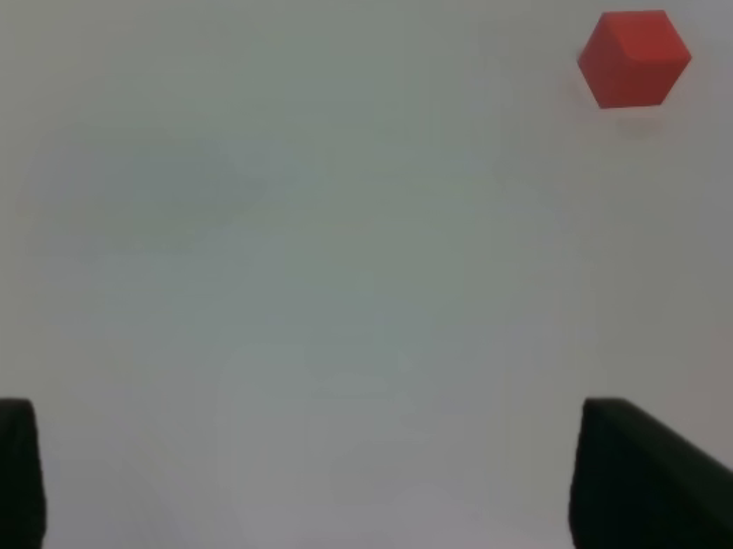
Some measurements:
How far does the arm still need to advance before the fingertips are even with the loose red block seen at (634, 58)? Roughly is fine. 34 centimetres
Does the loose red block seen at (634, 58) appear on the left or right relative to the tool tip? Right
